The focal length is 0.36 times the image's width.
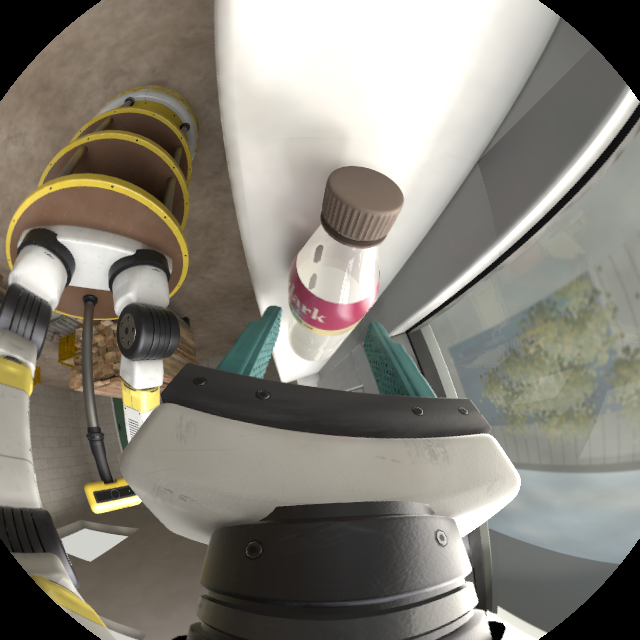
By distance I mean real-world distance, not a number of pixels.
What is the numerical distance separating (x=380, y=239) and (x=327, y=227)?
23mm

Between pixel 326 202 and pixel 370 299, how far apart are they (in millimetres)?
63

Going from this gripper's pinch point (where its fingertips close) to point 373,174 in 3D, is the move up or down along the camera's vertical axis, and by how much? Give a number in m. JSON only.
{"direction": "up", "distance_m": 0.066}

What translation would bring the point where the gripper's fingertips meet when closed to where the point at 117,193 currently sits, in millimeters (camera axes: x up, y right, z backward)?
(248, -390, -93)

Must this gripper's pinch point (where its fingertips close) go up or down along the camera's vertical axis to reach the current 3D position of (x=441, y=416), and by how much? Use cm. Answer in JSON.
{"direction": "down", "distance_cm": 2.6}

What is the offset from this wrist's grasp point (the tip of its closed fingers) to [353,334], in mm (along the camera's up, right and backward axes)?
(-19, 56, -224)

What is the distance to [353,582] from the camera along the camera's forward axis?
0.056 feet

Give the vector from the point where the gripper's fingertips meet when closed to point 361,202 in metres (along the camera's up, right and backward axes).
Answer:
(0.047, 0.011, 0.113)

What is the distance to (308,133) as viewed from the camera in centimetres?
7.3

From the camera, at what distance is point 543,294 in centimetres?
112.6

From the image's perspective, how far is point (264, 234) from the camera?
0.408ft

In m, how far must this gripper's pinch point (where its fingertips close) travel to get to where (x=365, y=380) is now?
0.193

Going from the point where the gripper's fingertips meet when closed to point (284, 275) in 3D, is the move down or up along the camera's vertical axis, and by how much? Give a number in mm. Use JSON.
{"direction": "up", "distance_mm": 40}

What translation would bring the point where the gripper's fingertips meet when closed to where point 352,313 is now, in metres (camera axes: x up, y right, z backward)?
(0.010, 0.015, 0.057)

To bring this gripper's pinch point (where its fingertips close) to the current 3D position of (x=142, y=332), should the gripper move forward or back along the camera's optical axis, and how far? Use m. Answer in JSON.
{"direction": "forward", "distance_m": 0.174}

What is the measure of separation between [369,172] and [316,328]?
0.318ft

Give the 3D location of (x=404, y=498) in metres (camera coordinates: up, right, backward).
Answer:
(-0.039, 0.018, -0.038)

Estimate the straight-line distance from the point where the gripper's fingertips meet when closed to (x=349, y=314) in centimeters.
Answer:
5.9

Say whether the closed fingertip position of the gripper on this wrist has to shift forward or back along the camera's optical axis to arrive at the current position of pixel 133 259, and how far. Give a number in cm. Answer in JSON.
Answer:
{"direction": "forward", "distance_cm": 19.7}

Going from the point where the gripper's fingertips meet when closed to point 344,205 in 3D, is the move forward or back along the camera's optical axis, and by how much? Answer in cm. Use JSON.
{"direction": "back", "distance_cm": 11.2}
